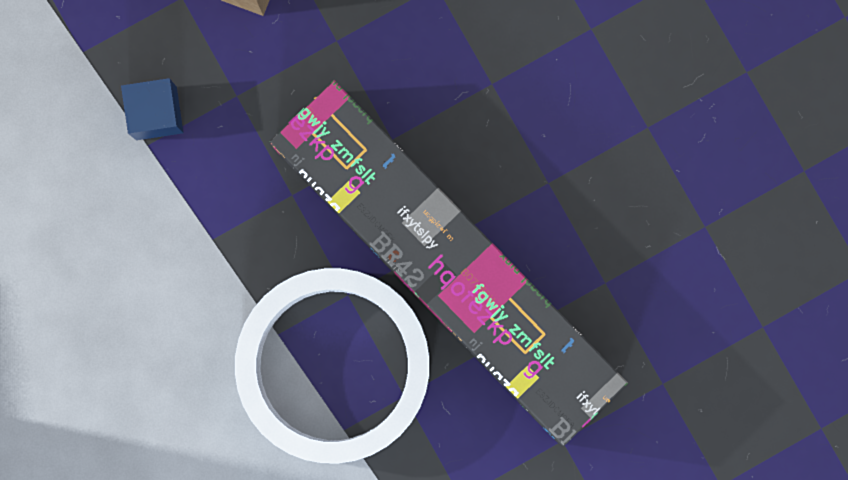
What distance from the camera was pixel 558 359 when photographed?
2.642ft

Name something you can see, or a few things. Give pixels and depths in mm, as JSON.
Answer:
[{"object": "cube", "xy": [152, 109], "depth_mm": 828}]

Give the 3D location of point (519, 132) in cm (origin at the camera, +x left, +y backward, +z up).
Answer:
(-5.0, -85.2, 5.6)

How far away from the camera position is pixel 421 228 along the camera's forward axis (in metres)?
0.810

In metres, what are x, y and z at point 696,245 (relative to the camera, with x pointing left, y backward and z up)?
(-0.141, -0.848, -0.003)

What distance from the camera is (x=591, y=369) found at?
805 mm

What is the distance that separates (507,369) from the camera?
2.640 feet

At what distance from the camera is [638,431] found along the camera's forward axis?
84.1cm

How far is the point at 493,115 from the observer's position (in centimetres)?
85.3

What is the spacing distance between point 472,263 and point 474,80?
0.105 m

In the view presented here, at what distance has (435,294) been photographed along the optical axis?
808 mm

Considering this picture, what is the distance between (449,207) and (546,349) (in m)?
0.085

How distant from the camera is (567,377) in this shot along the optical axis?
0.805 metres

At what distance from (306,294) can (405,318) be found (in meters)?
0.051

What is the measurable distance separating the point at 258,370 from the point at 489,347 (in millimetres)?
119
